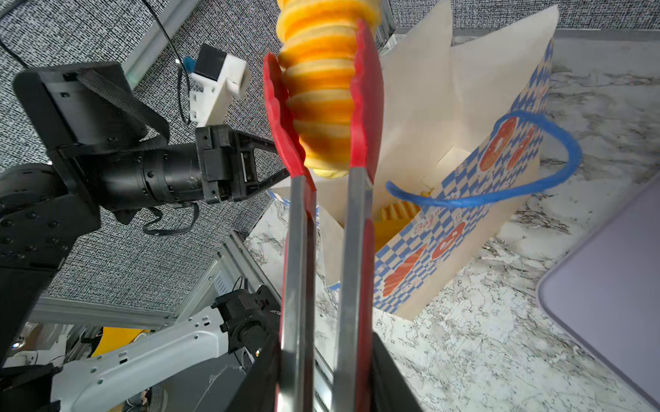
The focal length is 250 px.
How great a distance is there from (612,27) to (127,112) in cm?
74.2

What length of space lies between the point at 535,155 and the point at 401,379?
0.361m

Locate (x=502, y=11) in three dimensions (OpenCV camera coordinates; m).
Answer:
(0.370, -0.390, 0.544)

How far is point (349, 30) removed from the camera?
0.382 feet

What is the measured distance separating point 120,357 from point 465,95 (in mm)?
569

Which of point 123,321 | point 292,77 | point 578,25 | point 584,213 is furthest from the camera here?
point 123,321

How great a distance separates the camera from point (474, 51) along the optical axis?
0.272 meters

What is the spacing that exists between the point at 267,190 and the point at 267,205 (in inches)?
19.44

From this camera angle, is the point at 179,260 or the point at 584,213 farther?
the point at 179,260

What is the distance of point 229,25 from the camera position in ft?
1.785

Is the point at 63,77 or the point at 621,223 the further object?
the point at 621,223

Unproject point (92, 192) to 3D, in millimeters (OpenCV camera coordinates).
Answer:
(-224, -12, 231)

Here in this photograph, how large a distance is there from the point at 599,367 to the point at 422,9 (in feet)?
2.483

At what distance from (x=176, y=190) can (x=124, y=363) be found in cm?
26.4

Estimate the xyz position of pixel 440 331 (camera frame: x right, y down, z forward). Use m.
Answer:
(0.170, 0.179, 0.387)

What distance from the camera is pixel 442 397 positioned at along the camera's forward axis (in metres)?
0.354

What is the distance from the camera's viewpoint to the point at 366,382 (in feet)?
0.243

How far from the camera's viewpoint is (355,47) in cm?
11.6

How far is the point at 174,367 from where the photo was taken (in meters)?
0.370

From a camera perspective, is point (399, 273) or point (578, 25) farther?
point (578, 25)

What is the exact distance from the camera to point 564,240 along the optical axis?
1.169ft

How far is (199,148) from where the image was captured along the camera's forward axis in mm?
224

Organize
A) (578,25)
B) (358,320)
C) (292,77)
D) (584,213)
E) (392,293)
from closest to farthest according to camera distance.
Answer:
(358,320) → (292,77) → (392,293) → (584,213) → (578,25)
